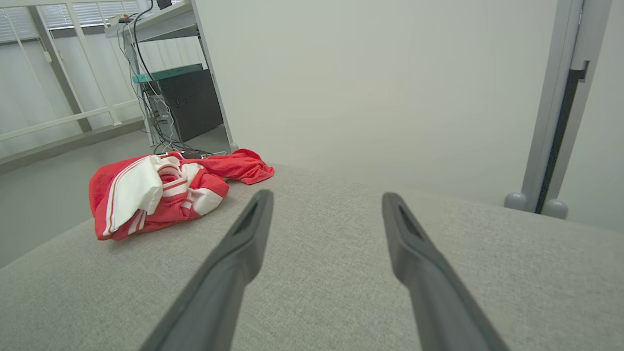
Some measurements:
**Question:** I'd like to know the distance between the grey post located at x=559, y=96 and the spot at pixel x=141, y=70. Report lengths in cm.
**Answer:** 200.8

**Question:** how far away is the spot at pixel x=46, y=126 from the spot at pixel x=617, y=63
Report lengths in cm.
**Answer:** 329.2

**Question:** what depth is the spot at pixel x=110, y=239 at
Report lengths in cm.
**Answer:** 37.8

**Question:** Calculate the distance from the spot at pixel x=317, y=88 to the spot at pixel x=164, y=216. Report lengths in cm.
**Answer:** 53.3

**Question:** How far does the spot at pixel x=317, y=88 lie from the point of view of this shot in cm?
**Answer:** 76.1

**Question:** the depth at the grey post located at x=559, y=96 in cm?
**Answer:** 44.7

